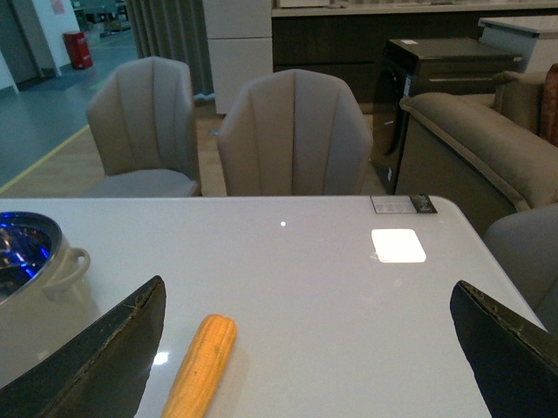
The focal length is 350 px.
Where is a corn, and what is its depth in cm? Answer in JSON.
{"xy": [200, 366], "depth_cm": 39.7}
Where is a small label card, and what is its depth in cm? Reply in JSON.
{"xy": [404, 204], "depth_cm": 81.1}
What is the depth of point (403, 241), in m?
0.694
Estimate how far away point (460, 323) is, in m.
0.096
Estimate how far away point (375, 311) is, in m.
0.542
